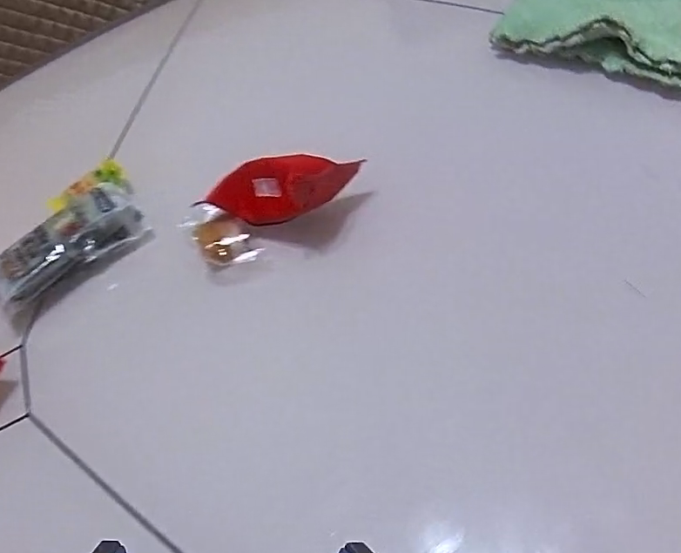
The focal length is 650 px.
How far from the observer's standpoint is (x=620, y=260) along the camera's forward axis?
0.252m

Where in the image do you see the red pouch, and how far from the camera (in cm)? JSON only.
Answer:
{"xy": [285, 190], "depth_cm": 27.6}

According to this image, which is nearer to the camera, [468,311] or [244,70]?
[468,311]

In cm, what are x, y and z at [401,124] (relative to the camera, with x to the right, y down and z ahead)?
(3.3, -8.0, 33.6)

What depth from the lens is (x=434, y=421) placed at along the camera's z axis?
0.224 metres

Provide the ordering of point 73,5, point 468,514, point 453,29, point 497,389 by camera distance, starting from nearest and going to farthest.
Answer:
point 468,514
point 497,389
point 453,29
point 73,5

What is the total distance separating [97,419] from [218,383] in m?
0.056

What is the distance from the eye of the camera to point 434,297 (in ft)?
0.848

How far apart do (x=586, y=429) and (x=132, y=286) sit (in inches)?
8.36

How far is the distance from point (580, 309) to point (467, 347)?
48 mm

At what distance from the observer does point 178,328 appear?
0.910 ft

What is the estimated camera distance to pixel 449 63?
14.47 inches

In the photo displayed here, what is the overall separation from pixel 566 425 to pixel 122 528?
166 mm

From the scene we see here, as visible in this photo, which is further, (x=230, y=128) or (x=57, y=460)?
(x=230, y=128)

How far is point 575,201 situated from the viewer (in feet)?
0.910

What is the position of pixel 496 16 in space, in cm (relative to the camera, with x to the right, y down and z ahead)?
(10.5, -17.1, 39.5)

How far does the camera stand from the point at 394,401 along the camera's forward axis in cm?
23.2

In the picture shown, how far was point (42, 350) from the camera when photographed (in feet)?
0.945
